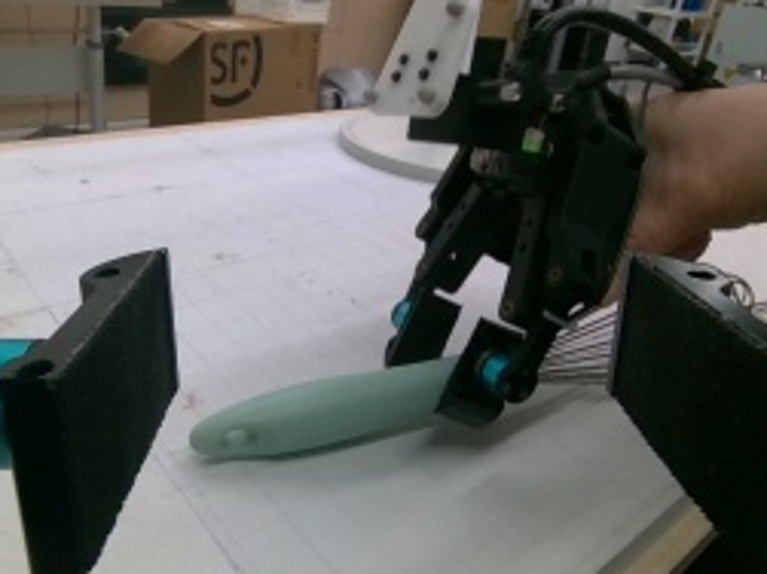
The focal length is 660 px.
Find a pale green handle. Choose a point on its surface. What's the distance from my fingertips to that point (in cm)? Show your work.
Where the fingertips would meet: at (391, 299), depth ≈ 11.2 cm
Pale green handle: at (319, 413), depth ≈ 24.7 cm
Ahead = object depth − fingertip depth = 24.7 − 11.2 = 13.5 cm
Right of the fingertips ≈ -1.4 cm
Down from the fingertips ≈ 5.1 cm
Total distance = √(ahead² + right² + down²) = √(13.5² + (-1.4)² + 5.1²) = 14.5 cm
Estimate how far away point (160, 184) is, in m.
0.492
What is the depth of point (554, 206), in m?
0.230
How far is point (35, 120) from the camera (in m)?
2.425
